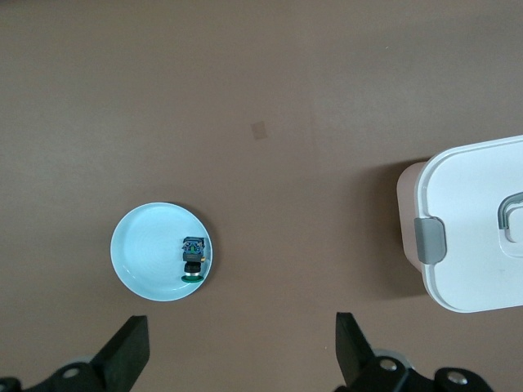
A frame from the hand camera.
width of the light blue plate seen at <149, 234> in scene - 7 inches
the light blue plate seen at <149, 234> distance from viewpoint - 23 inches
